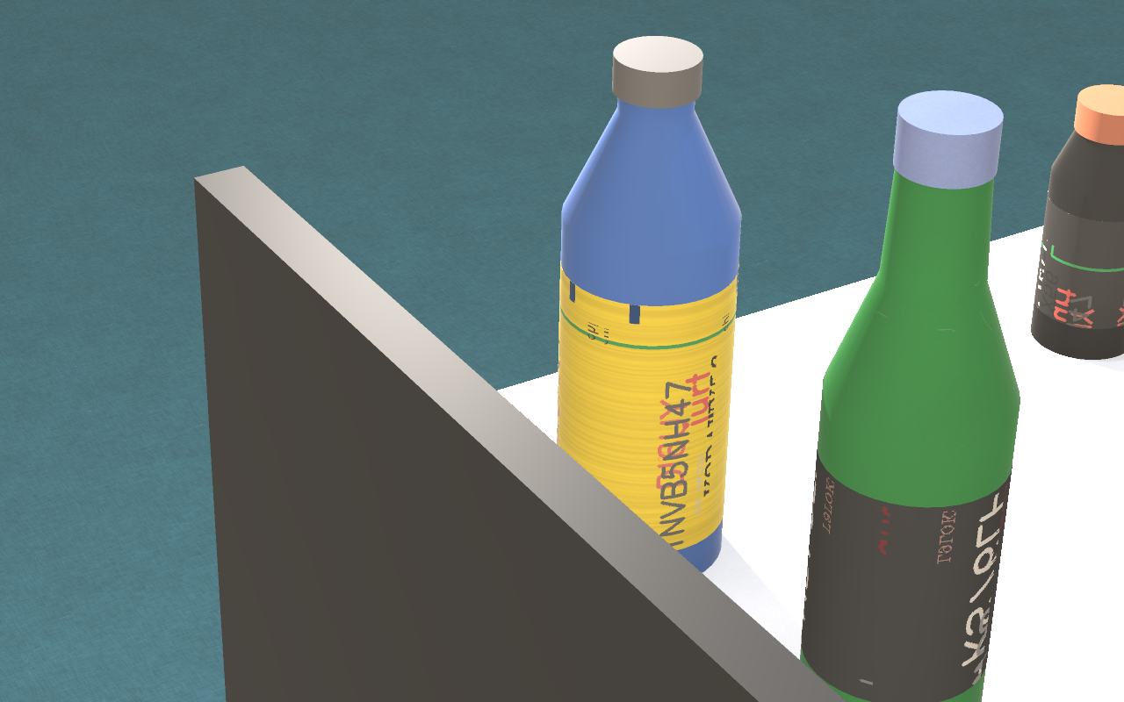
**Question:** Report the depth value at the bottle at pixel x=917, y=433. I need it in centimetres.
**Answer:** 74.7

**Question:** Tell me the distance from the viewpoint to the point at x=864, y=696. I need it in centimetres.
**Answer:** 79.8

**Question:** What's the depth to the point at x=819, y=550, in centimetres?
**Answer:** 79.0

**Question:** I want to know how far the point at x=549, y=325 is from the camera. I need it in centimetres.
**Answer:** 287.1

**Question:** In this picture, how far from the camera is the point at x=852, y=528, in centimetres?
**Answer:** 77.2

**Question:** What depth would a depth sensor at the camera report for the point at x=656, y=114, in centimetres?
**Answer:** 84.1

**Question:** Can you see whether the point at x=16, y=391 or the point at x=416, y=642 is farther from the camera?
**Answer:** point at x=16, y=391

